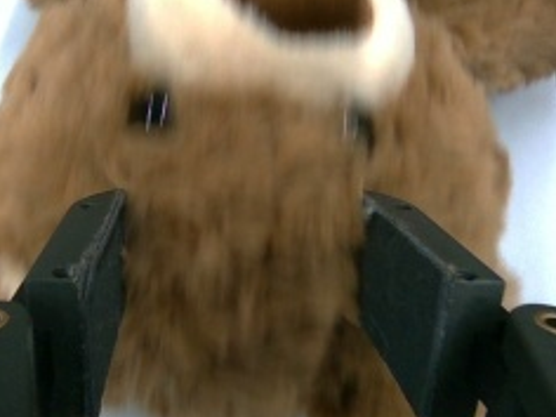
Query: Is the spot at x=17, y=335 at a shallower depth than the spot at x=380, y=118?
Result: Yes
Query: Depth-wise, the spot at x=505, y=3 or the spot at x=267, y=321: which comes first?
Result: The spot at x=267, y=321
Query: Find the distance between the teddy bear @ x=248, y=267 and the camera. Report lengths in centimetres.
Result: Around 8.9 cm
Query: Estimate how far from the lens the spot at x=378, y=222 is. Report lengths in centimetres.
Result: Around 9.0 cm
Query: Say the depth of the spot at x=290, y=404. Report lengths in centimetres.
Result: Around 9.6 cm
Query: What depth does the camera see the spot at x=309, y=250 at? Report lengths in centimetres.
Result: Around 9.1 cm
